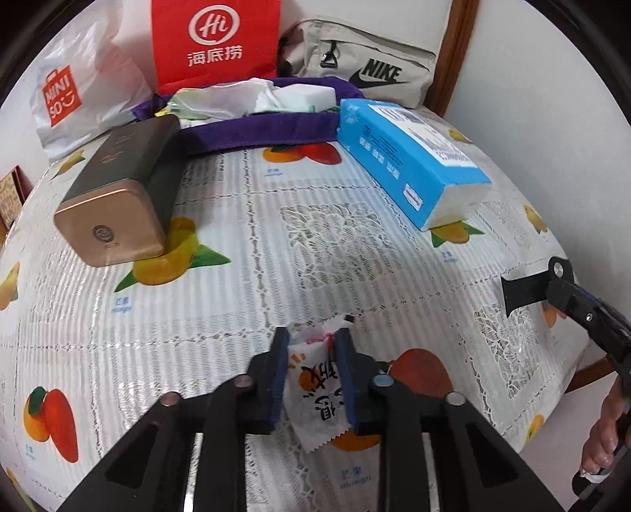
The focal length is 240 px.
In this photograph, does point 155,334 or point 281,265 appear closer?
point 155,334

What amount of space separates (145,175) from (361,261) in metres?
0.15

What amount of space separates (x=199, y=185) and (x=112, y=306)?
0.423 feet

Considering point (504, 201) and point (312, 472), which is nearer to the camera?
point (312, 472)

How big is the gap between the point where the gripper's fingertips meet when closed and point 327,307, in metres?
0.02

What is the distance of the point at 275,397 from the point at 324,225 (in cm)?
13.5

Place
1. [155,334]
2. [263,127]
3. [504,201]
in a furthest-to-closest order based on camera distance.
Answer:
1. [504,201]
2. [263,127]
3. [155,334]

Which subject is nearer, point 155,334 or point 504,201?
point 155,334

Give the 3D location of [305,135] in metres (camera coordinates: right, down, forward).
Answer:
(-0.006, -0.152, 0.236)

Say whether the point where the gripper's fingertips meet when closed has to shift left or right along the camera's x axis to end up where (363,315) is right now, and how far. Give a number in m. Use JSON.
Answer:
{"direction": "right", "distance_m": 0.032}

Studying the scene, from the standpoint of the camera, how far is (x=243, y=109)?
219mm

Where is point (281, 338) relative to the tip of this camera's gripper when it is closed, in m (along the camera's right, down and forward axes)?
(-0.014, -0.005, -0.023)

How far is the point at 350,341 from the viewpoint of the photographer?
4.12 inches

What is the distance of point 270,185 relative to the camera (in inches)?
7.90

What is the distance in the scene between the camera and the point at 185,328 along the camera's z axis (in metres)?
0.12

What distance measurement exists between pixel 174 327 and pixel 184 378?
31mm

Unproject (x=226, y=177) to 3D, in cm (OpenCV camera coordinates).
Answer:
(-7.9, -8.9, 20.2)

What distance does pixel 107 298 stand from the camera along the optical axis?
12.4 cm

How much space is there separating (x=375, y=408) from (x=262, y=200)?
17.1 centimetres

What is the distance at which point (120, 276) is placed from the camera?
0.14 m

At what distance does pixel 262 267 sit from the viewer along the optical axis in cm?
15.4

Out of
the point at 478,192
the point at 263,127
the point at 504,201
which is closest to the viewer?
the point at 478,192

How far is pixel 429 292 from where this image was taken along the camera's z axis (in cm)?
15.8

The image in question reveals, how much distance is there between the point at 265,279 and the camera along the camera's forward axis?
0.15 meters

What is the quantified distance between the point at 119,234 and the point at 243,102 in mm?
214

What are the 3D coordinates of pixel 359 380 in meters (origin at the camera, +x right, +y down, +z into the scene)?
(0.017, 0.038, 0.079)

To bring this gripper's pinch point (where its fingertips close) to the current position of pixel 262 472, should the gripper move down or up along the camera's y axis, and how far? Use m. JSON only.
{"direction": "down", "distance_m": 0.065}
